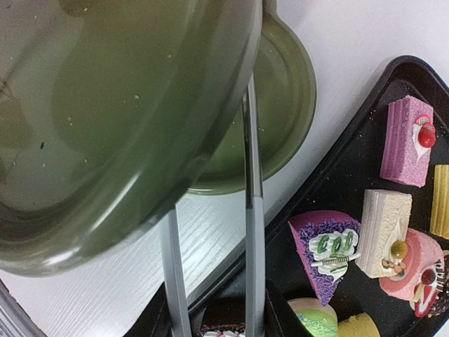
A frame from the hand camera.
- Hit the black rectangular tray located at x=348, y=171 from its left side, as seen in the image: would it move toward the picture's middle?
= no
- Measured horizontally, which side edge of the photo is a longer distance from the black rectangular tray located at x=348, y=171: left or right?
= left
